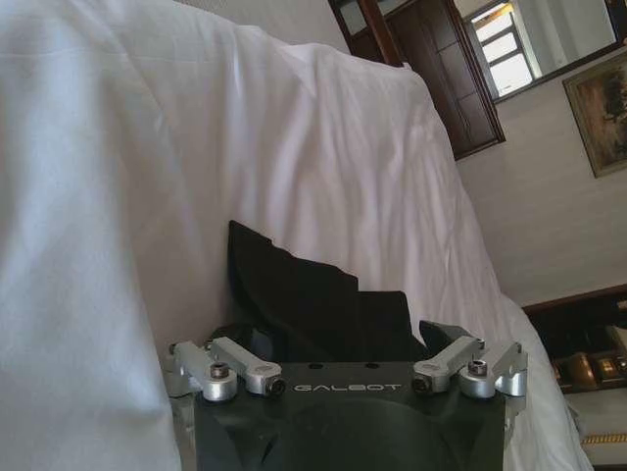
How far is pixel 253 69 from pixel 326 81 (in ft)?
0.638

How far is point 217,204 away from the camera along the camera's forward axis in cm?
19.6

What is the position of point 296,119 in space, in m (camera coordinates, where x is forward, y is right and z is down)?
(0.309, -0.015, -0.097)

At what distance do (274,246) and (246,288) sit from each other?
44mm

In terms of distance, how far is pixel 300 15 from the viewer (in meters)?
1.006

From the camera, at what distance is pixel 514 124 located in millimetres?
3068

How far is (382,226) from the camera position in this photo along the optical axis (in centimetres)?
44.8

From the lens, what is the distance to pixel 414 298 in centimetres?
46.4

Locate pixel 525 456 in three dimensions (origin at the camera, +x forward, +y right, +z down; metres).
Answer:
(0.753, 0.414, 0.425)

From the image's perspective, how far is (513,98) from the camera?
3.011 m

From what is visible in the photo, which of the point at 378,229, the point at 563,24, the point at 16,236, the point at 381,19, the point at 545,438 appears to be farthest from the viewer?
the point at 563,24

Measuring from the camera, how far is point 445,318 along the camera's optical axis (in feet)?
1.758

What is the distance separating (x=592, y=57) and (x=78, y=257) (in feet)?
11.768

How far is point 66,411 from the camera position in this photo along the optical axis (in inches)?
4.37

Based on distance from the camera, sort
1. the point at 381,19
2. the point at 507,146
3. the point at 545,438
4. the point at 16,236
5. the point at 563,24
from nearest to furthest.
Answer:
the point at 16,236, the point at 545,438, the point at 381,19, the point at 563,24, the point at 507,146

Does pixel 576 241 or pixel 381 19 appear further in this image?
pixel 576 241

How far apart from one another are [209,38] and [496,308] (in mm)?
1109

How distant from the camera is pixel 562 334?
3.275 meters

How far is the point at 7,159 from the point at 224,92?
0.441 ft

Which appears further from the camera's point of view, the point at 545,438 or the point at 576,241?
the point at 576,241

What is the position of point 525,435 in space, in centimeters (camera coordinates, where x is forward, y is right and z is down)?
(80.9, 44.6, 41.2)

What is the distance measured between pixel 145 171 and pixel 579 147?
360.6 cm

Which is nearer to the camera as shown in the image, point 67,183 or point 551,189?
point 67,183
